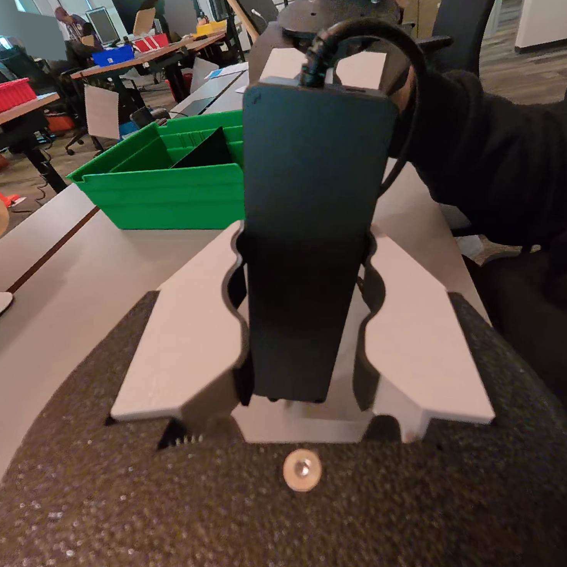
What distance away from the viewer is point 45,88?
378.3 centimetres

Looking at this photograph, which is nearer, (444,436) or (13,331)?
(444,436)

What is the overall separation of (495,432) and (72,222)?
0.696m

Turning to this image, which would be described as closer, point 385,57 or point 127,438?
point 127,438

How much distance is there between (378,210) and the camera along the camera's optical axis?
15.71 inches

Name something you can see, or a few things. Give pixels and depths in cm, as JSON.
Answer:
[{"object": "green bin", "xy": [163, 192], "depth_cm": 42.1}, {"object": "black USB hub", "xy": [315, 207], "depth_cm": 10.8}, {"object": "grey table", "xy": [54, 288], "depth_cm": 44.9}]

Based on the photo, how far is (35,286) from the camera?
463 millimetres

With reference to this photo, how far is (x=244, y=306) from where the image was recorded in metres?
0.326

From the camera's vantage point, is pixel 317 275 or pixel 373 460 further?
pixel 317 275

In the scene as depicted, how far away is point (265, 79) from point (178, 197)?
1.175 ft

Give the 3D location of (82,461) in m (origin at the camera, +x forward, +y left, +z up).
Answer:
(0.060, 0.035, -0.031)

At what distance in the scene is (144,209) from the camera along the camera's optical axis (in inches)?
18.20

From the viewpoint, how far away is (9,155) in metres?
4.450

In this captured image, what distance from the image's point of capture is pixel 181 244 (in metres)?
0.451

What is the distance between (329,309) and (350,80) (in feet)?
0.387

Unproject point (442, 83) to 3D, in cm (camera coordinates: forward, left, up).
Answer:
(26.3, -14.9, 18.8)

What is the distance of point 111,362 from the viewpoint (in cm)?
7.7

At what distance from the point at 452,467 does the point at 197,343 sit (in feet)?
0.190
